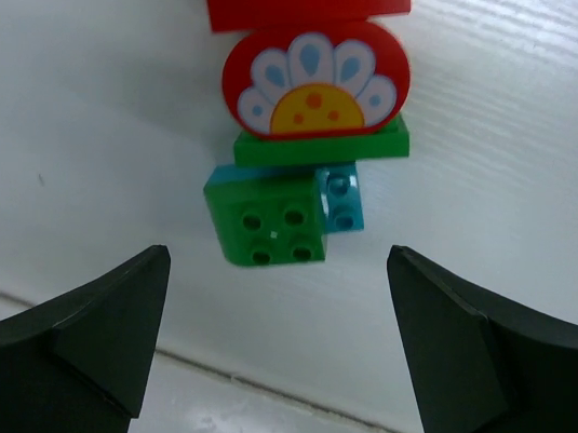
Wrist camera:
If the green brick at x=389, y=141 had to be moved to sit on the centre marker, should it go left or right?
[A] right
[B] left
B
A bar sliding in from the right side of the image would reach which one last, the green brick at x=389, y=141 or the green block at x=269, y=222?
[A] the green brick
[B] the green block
B
